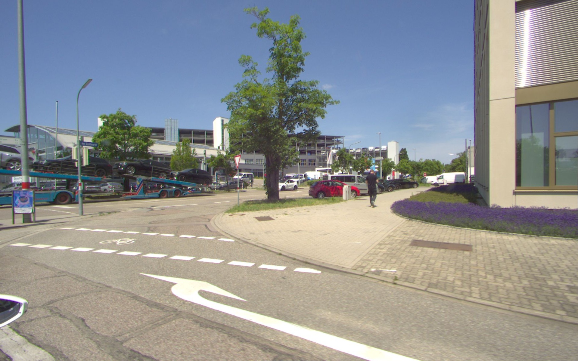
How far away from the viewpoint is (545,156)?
10.6m

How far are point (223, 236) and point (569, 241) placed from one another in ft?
29.2

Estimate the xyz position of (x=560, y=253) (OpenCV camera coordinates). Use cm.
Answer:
(549, 131, 598)

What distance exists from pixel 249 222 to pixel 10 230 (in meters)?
7.75

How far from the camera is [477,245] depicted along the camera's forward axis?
6745 mm

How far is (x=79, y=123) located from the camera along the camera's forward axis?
82.9 ft

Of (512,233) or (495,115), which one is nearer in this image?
(512,233)

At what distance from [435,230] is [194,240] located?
686 cm

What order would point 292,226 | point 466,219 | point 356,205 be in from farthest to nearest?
point 356,205, point 292,226, point 466,219

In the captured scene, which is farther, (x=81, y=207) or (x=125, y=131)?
(x=125, y=131)

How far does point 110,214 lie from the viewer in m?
14.2

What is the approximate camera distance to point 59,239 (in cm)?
827

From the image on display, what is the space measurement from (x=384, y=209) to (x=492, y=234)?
19.6ft

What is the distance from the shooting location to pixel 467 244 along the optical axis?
6.85m

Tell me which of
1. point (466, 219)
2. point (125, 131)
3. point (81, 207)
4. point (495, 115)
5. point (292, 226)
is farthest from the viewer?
point (125, 131)

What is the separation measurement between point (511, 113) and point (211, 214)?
13174 mm

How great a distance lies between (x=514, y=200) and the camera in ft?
35.1

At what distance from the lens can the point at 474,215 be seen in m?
8.67

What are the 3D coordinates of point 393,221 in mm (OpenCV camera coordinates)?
(3581, 1193, 10188)

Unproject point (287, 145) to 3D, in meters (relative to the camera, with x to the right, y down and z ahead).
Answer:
(-0.08, -2.24, 16.89)

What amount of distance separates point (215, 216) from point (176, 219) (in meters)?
1.79

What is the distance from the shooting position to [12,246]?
7.40m

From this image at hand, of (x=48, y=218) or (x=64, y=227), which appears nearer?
(x=64, y=227)
